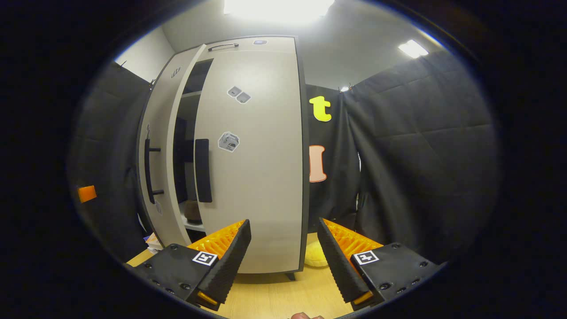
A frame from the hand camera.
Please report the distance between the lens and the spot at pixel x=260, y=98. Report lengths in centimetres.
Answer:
28.7 centimetres
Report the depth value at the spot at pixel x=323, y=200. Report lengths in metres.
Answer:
1.107 metres
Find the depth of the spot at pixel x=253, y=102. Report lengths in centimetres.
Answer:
28.3 centimetres
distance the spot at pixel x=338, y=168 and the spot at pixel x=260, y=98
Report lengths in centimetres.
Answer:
102.4 centimetres
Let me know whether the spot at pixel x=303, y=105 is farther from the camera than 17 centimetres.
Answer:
yes
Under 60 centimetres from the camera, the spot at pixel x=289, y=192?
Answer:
yes
